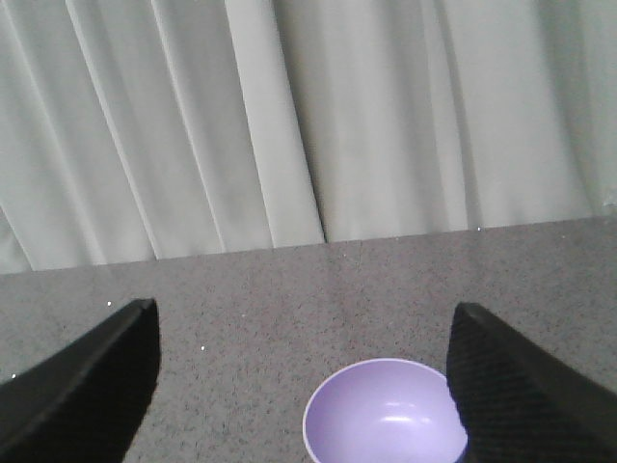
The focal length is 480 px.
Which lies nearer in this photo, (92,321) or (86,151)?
(92,321)

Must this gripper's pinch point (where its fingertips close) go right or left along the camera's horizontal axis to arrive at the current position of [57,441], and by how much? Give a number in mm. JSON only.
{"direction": "left", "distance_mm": 38}

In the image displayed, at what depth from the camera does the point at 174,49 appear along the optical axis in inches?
28.68

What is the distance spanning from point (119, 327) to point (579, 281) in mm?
631

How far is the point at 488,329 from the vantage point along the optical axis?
102 millimetres

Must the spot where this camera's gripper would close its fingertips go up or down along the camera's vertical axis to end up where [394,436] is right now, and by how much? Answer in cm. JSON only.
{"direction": "down", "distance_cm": 16.0}

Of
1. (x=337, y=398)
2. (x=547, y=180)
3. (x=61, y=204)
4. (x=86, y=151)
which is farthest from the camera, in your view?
(x=61, y=204)

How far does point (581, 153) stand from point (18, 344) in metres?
0.886

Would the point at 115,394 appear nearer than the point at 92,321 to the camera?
Yes

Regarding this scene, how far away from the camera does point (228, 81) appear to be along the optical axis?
0.759m

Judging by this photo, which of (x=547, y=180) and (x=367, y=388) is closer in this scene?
(x=367, y=388)

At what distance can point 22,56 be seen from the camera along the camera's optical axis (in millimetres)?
772

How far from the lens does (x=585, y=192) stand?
73.9 centimetres

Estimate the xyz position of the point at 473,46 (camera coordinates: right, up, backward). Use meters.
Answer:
(0.234, 0.241, -0.685)

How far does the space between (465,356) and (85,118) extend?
835 millimetres

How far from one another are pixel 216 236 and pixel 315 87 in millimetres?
326

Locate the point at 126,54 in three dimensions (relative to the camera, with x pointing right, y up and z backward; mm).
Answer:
(-285, 255, -757)

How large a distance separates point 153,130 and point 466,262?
542 millimetres

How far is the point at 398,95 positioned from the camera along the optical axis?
2.358ft

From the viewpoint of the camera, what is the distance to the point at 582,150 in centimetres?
71.7

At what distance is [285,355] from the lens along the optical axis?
577 mm

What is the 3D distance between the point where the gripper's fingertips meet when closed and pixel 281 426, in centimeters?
39.7

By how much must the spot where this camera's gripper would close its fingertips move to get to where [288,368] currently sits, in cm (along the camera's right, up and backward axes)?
(-2.3, -14.6, -43.3)

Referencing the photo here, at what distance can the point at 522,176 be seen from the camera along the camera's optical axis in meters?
0.741

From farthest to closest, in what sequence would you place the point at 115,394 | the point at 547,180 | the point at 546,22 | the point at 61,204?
the point at 61,204 > the point at 547,180 > the point at 546,22 > the point at 115,394

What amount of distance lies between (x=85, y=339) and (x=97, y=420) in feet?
0.050

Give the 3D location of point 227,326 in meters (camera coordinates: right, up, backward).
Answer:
(-0.112, -0.151, -0.659)
